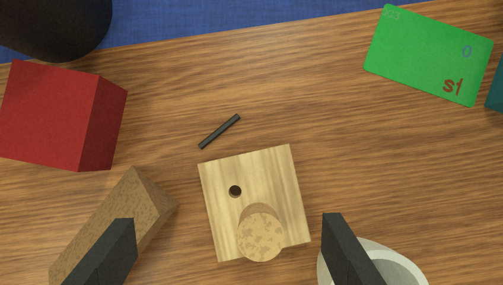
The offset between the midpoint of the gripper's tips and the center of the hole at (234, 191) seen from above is 0.5 inches.
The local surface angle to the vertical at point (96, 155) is 0 deg.
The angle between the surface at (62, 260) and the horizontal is 48 deg.
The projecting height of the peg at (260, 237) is 1.6 inches.
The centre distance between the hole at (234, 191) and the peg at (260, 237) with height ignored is 1.0 inches.
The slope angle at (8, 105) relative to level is 0 deg.
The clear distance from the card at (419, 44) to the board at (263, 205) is 3.2 inches.
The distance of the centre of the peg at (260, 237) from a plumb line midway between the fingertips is 0.7 inches.
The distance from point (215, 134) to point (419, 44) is 6.5 inches.
